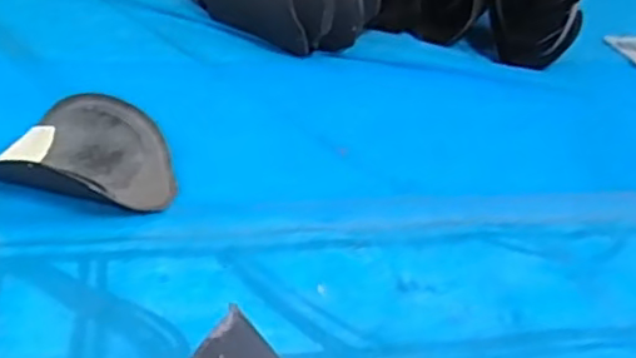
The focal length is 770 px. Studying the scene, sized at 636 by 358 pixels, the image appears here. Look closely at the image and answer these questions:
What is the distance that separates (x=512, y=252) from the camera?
601mm

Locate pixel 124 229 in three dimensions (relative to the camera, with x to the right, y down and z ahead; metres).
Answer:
(-0.145, 0.038, 0.575)

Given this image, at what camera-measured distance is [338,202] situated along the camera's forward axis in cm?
62.7

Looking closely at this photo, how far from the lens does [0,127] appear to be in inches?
26.28

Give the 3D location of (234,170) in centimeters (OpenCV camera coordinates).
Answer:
(-7.1, -0.7, 65.0)

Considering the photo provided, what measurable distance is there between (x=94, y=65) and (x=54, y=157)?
0.183 meters

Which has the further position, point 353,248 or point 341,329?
point 353,248

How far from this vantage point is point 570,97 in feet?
2.837

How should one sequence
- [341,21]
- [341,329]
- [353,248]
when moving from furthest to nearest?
[341,21]
[353,248]
[341,329]

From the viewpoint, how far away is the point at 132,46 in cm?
83.6

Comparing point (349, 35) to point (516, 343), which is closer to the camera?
point (516, 343)

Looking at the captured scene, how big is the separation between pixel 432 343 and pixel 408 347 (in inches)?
0.67

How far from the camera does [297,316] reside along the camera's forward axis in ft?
1.701

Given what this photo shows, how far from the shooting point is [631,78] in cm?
96.0

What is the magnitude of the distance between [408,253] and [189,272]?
165mm

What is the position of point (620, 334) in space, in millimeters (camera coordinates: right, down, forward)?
(204, 106, 536)

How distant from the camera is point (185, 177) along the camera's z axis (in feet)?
2.088

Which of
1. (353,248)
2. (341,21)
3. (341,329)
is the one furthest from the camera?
(341,21)

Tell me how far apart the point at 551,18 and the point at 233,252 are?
516 millimetres

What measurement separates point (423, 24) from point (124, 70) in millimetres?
404

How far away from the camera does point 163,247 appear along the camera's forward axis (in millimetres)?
563

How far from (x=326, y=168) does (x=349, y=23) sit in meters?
0.244

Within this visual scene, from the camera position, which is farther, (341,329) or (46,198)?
(46,198)
